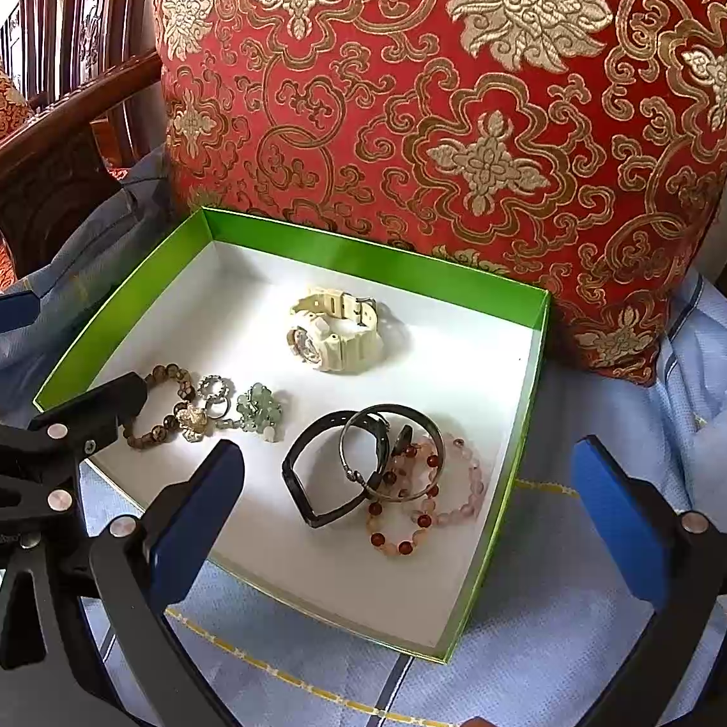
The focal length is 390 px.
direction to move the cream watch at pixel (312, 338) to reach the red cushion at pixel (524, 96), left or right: right
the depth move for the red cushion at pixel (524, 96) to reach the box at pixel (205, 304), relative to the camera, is farther
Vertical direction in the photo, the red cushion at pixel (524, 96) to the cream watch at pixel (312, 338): down.
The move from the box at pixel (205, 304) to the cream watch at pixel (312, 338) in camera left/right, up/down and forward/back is 113mm to the right, 27mm down and 62mm back.
